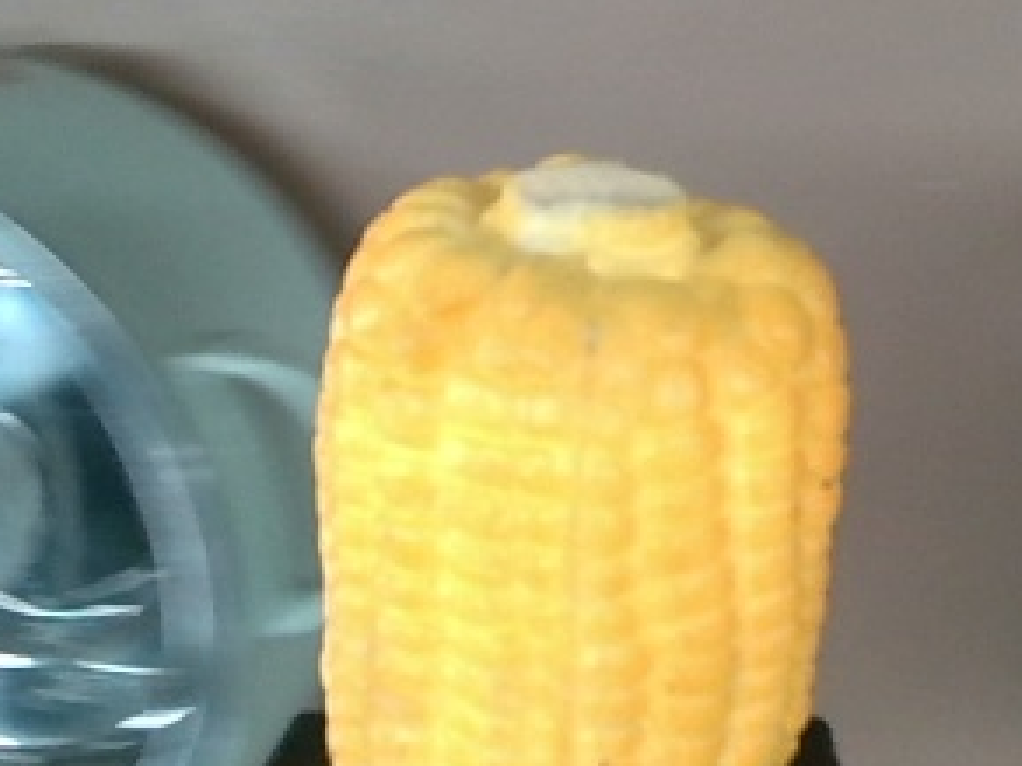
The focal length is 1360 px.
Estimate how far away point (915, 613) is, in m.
0.431
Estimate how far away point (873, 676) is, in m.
0.437
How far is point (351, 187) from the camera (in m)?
0.419
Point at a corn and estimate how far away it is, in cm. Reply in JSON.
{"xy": [589, 372], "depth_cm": 11.1}
